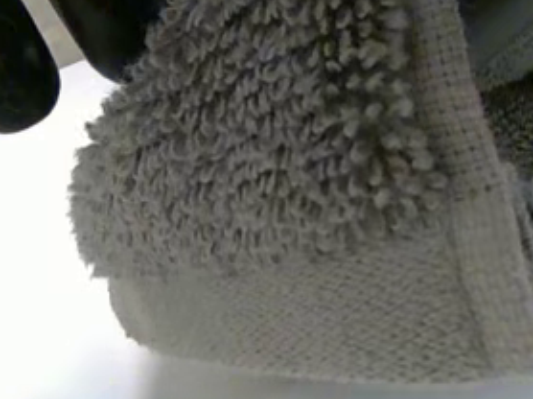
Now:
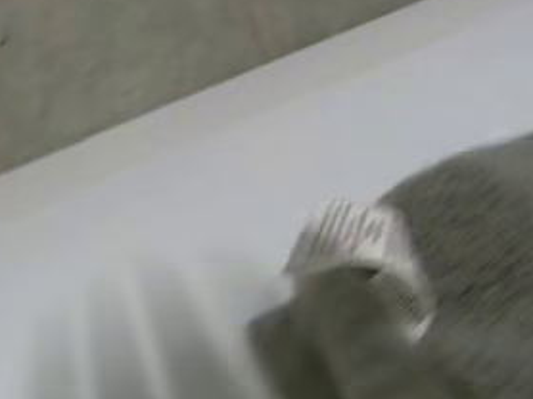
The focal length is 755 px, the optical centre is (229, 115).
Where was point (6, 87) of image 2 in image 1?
out of view
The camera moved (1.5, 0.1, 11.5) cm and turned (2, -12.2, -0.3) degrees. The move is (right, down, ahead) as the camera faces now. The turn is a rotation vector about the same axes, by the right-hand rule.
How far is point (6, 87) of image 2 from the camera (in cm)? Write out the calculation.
Same point in image 1: out of view, so can't triangulate
Estimated depth ≈ 60.9 cm
